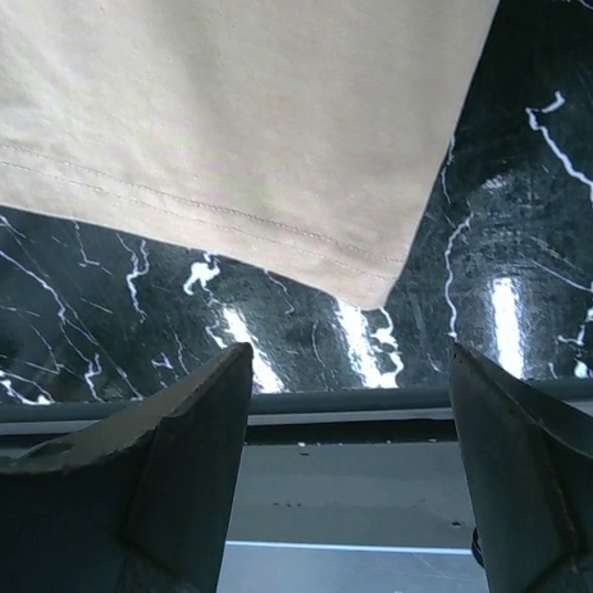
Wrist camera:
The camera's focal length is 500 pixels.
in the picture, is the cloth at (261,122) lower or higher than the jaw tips Higher.
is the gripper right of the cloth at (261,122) Yes.
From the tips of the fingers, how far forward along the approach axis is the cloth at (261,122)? About 62 millimetres.
